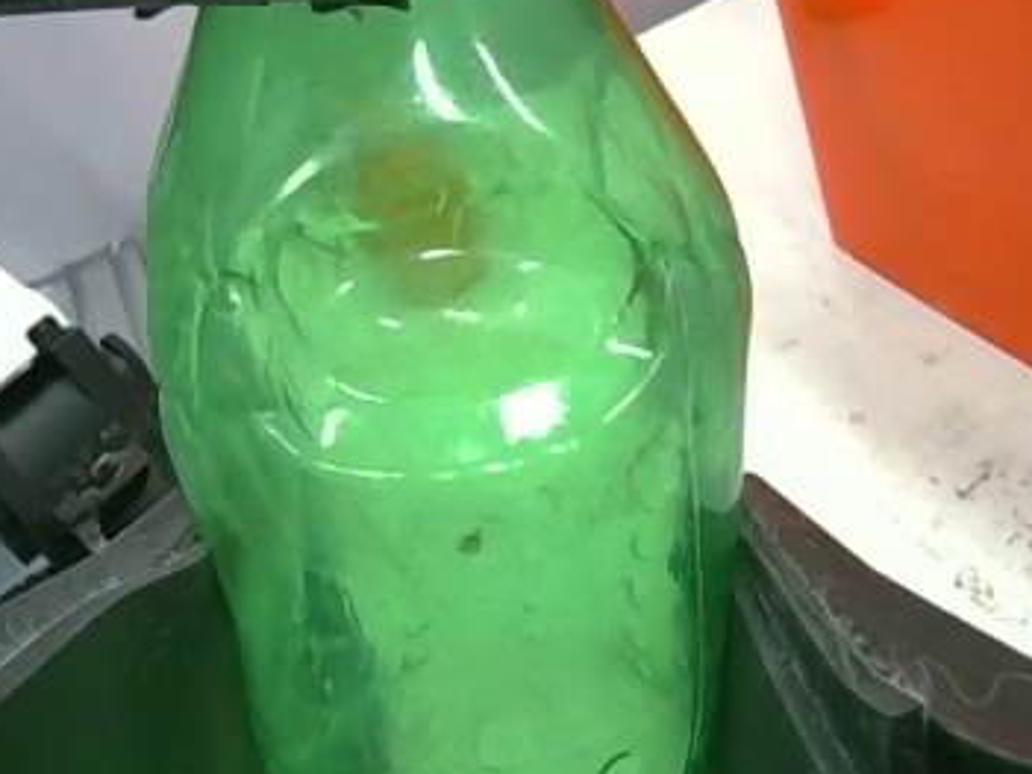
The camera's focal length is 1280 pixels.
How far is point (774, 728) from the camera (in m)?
0.073
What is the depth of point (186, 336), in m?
0.102
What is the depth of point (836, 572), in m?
0.102
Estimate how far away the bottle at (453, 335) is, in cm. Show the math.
True size ≈ 4.9 cm
Edge pixels: (154, 335), (745, 335)
Size in pixels = 745 − 154 = 591 px
Distance from the camera = focal length × true size / size in pixels = 1280 × 4.9 / 591 = 10.6 cm
